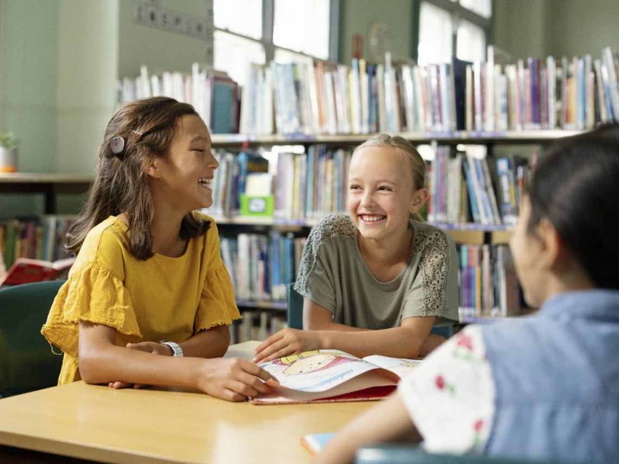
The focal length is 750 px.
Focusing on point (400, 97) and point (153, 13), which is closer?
point (400, 97)

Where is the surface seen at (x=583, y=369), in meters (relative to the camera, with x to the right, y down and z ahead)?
(0.23, 0.12, 0.63)

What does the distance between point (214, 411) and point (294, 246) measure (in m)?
2.54

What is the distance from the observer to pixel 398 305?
5.86 ft

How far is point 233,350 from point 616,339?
46.7 inches

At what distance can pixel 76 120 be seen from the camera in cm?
420

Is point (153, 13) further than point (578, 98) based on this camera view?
Yes

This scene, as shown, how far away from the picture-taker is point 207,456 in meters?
0.94

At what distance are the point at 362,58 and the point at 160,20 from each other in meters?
2.41

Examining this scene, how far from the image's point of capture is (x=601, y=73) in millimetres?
3083

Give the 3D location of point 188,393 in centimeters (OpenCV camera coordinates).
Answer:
(-21, 28, 128)

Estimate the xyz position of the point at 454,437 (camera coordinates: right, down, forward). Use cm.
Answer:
(13, 19, 68)

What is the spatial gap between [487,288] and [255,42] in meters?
2.71

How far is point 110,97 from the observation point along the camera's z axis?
4.08 meters

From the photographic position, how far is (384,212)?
1.76 m

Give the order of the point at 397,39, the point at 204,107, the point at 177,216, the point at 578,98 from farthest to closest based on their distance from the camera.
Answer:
the point at 397,39 > the point at 204,107 > the point at 578,98 > the point at 177,216

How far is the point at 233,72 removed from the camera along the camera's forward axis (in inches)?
198

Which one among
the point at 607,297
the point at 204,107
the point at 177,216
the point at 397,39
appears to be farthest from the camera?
the point at 397,39

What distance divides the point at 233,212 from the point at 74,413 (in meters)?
2.70

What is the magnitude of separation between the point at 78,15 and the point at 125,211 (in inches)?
116

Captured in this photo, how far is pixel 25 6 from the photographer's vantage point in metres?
4.01

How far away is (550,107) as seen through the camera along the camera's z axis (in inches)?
123

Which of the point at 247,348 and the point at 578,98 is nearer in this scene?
the point at 247,348
